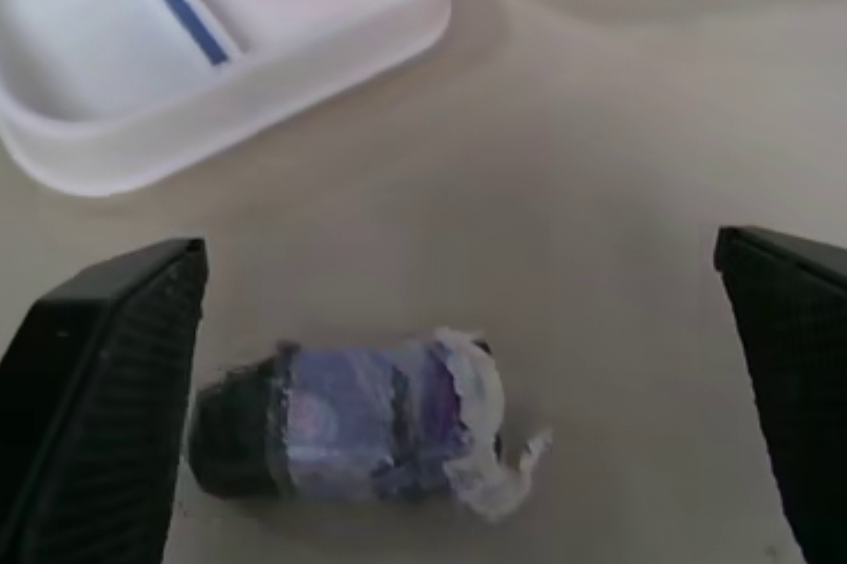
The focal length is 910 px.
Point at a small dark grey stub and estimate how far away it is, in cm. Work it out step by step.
Location: (348, 417)
Endpoints: (363, 501), (377, 347)
Size in the image = √((377 - 363)² + (501 - 347)²) = 155 px
Real size ≈ 1.9 cm
Distance from the camera = focal length · real size / size in the image = 910 · 1.9 / 155 = 11.2 cm
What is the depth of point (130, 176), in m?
0.140
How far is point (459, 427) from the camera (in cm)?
10.8
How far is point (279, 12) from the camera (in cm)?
17.0
